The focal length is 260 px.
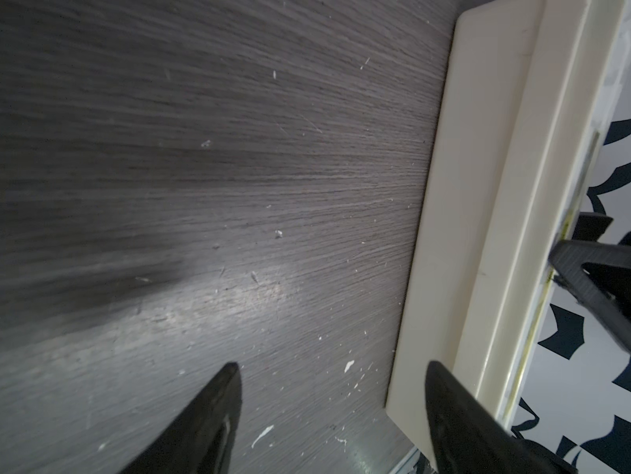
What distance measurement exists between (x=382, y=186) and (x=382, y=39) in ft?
0.265

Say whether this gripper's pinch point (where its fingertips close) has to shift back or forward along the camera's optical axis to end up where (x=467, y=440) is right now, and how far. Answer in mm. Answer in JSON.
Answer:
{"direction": "back", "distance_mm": 30}

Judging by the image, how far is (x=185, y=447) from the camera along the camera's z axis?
0.064m

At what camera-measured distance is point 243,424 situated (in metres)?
0.161

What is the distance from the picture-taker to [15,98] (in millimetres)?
76

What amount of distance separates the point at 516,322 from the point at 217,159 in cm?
19.3

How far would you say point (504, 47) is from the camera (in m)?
0.156

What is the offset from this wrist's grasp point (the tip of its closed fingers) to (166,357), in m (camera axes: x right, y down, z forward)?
(-0.070, 0.002, 0.026)

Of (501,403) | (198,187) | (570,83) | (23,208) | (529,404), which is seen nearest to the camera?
(23,208)

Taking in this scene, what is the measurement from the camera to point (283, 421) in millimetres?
182

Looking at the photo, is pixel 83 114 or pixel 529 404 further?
pixel 529 404

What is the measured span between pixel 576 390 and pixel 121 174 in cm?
82.6

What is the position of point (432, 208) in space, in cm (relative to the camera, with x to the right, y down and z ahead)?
(9.4, -2.1, 20.7)

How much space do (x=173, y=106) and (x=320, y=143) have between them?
7.0cm

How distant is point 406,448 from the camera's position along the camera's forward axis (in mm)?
345

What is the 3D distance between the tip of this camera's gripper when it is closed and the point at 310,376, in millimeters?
100

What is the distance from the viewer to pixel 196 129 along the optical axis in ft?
0.343

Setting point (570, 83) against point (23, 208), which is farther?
point (570, 83)

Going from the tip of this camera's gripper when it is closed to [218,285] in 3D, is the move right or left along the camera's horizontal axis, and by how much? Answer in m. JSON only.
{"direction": "left", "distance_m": 0.050}

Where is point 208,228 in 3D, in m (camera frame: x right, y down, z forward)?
(-0.046, -0.004, 0.118)

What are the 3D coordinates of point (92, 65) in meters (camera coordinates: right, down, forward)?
(-0.069, -0.049, 0.083)

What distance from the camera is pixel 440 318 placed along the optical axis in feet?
0.681

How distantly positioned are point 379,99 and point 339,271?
10.4 centimetres

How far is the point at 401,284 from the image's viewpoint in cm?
22.9

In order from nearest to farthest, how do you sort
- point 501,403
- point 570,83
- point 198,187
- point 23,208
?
point 23,208 → point 198,187 → point 570,83 → point 501,403

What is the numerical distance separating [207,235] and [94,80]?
0.198 feet

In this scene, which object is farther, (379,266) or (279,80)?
(379,266)
